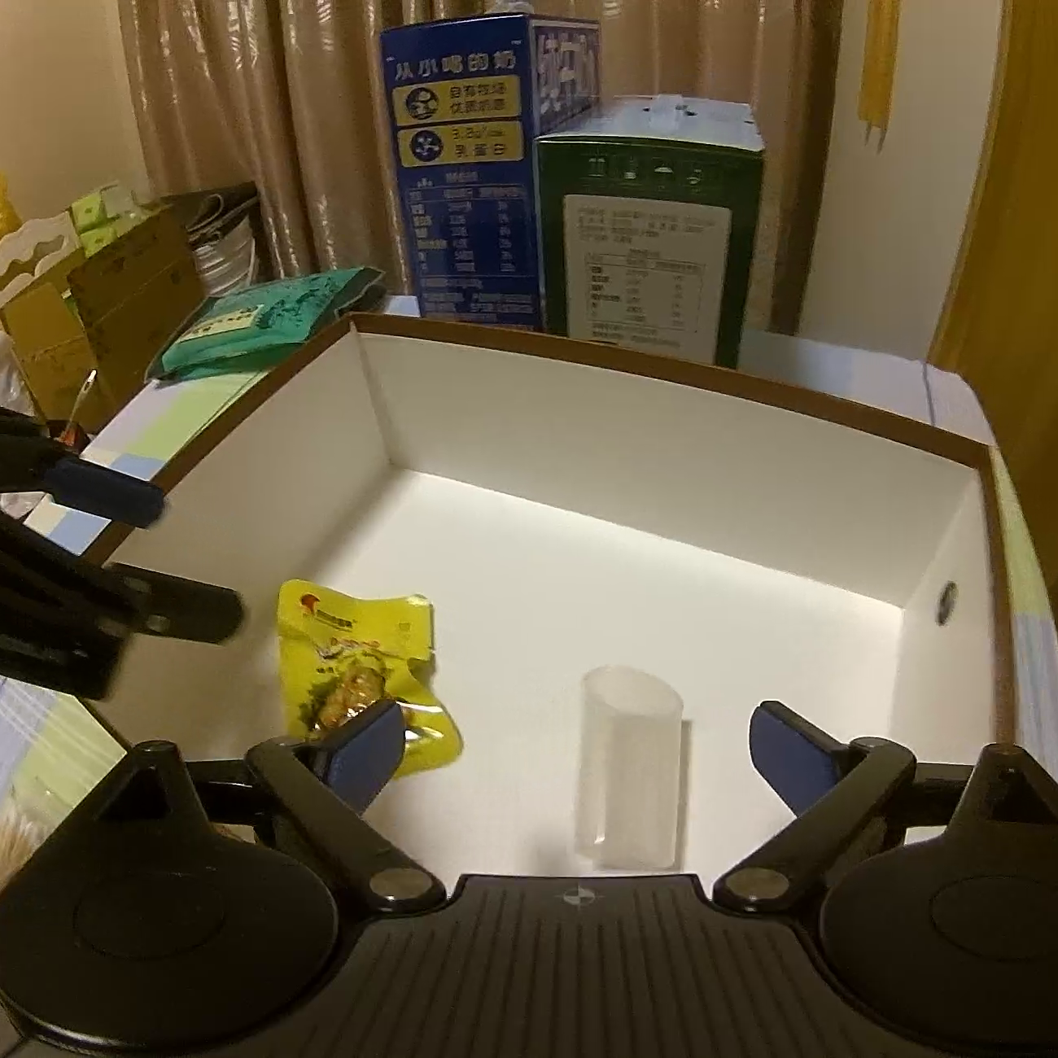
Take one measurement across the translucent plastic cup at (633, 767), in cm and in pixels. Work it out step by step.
Physical size ~ 4.5 cm
Opposite edges: (579, 765), (679, 770)
Size in pixels = sqrt((679 - 579)**2 + (770 - 765)**2) = 100 px
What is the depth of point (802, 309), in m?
1.243
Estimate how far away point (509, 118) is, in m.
0.276
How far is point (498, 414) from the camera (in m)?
0.328
